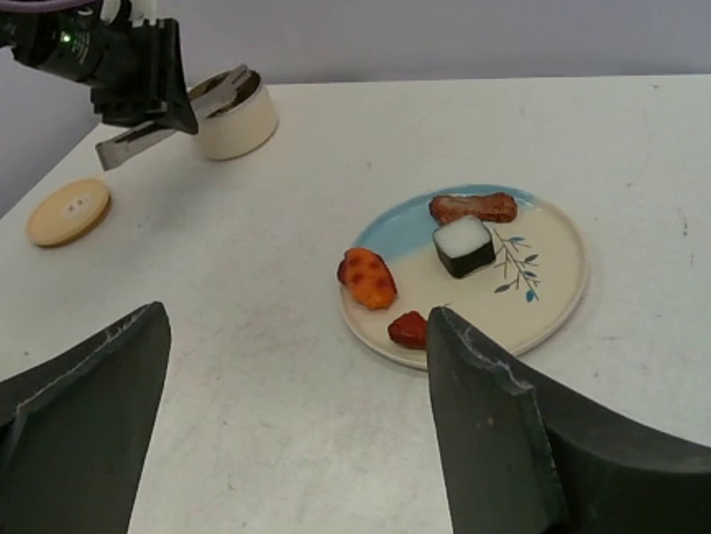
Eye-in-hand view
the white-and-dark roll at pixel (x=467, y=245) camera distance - 52.7cm
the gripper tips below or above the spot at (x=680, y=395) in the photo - Above
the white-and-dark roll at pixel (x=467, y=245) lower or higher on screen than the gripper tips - Higher
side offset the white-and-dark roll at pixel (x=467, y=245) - Right by 12.3cm
